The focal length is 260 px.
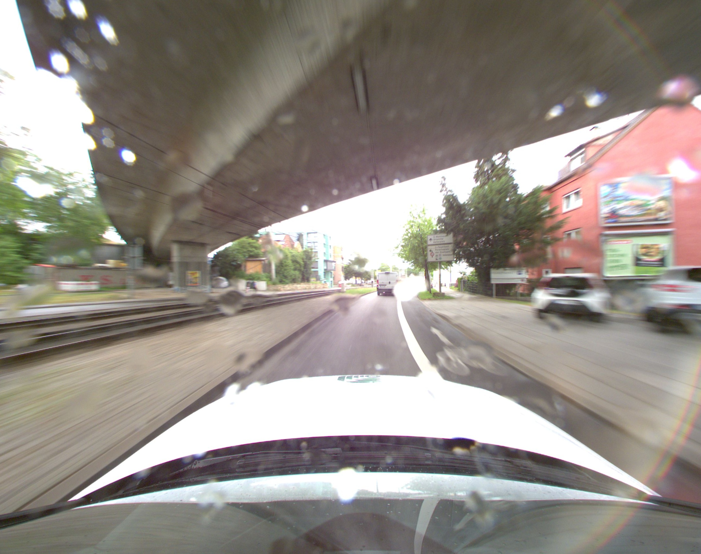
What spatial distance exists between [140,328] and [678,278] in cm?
1373

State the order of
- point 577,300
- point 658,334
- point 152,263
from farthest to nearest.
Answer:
1. point 152,263
2. point 577,300
3. point 658,334

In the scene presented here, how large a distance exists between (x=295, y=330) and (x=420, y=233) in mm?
19532

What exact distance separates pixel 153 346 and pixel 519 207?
21.7m

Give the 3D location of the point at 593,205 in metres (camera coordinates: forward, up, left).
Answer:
(17.32, 4.56, -15.70)

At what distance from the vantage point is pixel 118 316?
1077cm

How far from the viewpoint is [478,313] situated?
32.5 feet

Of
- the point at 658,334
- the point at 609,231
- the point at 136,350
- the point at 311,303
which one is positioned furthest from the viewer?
the point at 609,231

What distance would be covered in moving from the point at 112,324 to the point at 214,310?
4.25 meters

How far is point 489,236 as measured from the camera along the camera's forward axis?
19410 mm

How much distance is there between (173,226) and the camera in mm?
23877

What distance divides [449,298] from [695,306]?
40.6 ft

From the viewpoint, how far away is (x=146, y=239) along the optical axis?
149 ft

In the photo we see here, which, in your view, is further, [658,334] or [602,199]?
[602,199]

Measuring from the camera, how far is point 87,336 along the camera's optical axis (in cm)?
744

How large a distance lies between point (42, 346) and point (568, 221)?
2791cm

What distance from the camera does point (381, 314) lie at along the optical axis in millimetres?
10869

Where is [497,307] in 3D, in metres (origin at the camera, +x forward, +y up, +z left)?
(11.83, -1.41, -6.43)

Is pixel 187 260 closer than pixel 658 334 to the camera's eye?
No

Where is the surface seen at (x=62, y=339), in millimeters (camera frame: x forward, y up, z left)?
(6864, -1662, 7674)

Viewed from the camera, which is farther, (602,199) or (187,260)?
(187,260)

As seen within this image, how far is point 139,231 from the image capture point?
38283mm

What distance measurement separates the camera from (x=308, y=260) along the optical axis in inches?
2396
